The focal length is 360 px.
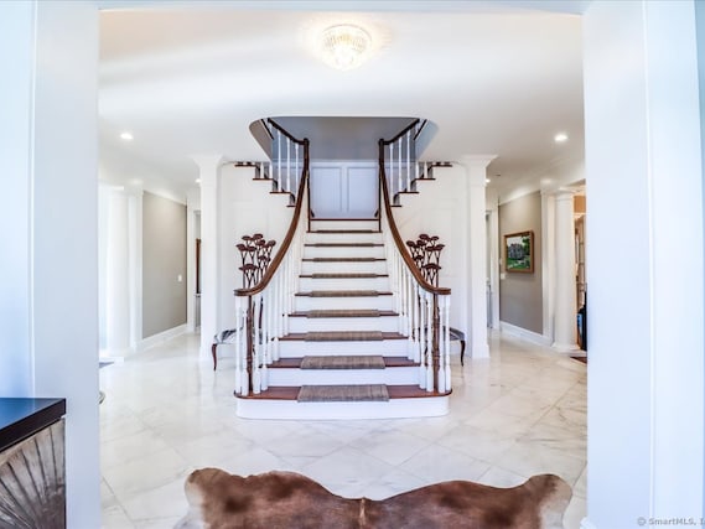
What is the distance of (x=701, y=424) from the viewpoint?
112 cm

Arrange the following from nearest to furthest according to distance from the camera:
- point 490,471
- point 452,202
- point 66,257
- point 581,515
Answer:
point 66,257
point 581,515
point 490,471
point 452,202

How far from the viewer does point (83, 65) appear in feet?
4.50

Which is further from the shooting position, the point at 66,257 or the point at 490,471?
the point at 490,471

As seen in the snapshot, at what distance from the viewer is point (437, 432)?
254 cm

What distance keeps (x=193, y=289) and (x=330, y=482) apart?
224 inches

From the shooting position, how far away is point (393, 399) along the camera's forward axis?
2.79 meters

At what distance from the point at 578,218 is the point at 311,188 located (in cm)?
445

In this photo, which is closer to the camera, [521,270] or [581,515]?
[581,515]

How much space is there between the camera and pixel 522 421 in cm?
272

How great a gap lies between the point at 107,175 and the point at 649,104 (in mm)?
5287

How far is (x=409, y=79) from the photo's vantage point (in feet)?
8.67

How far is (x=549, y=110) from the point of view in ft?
10.5

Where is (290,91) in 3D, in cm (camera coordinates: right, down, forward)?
(-49, -137, 282)

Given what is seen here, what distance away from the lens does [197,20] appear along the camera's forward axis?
1988 millimetres

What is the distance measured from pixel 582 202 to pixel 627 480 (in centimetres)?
559

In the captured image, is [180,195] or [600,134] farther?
[180,195]

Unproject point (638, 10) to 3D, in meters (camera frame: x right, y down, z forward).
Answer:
(0.94, -0.84, 1.18)

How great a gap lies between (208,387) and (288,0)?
3.34m

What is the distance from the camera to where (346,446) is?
2.35 m

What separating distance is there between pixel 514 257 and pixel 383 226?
271 centimetres

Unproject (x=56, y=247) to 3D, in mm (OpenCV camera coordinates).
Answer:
(-1043, -61, 1258)

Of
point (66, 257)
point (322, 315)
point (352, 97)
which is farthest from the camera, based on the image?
point (322, 315)
